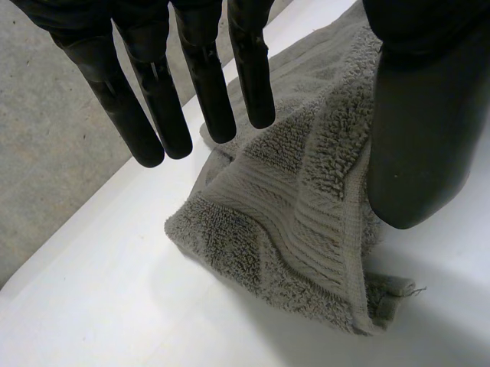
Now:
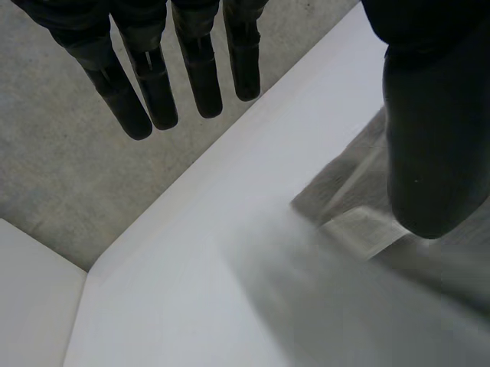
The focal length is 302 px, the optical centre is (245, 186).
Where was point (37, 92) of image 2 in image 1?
out of view
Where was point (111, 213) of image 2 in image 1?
[24, 229]
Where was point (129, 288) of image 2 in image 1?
[35, 305]
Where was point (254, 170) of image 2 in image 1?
[160, 181]
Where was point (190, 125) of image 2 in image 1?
[108, 136]
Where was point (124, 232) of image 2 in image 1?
[40, 248]
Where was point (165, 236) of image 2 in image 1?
[76, 249]
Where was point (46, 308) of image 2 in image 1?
out of view
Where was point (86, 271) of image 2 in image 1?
out of view
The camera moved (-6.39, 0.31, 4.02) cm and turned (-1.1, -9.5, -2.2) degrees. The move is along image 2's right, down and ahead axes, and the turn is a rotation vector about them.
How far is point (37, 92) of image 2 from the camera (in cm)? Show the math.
In image 1: out of view, so can't triangulate
Depth by eye ≈ 55.3 cm
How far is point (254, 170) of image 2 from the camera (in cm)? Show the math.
In image 1: (160, 181)
Lens distortion: small
With the camera's turn undone = (160, 181) rotated by (1.1, 9.5, 2.2) degrees = (212, 173)
Parallax in x = 212 - 254 = -42 px
Pixels from centre = 212 - 245 = -33 px
Depth = (focal length × move right - pixels from centre × move ahead) / parallax = (302 × (-6.39) - (-33) × 4.02) / (-42) = (-1929.78 - (-132.66)) / (-42) = -1797.12 / (-42) = 42.8 cm
